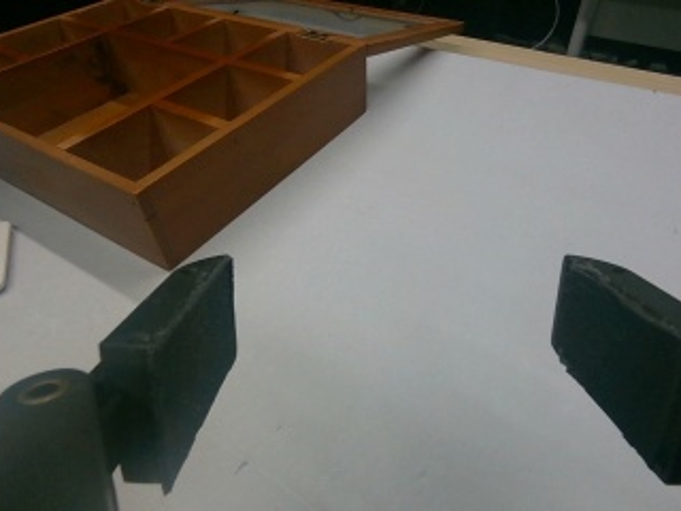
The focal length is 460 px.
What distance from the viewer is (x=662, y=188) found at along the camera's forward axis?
26.4 centimetres

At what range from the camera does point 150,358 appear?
66 mm

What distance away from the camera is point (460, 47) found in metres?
0.433

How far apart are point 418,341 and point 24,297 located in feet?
0.639

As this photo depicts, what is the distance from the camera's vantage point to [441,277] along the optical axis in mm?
226

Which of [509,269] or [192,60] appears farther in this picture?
[192,60]

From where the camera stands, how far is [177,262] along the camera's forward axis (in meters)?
0.242

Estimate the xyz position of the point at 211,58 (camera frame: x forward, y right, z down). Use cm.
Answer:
(30.8, -8.5, -13.0)

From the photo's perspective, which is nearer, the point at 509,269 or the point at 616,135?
the point at 509,269

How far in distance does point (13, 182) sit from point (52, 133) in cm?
6.6

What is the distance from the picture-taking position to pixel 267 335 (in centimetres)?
20.9

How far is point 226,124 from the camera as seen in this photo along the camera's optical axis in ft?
0.795

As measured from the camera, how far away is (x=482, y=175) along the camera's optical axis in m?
0.282

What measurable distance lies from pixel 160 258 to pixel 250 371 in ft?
0.264

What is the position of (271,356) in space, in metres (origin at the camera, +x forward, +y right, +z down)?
(0.201, -0.030, 0.044)

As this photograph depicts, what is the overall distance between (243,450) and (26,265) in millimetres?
167

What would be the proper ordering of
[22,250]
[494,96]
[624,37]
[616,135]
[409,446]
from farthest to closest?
[624,37] > [494,96] > [616,135] > [22,250] > [409,446]

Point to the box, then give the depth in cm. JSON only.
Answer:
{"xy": [147, 118], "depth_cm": 26.7}
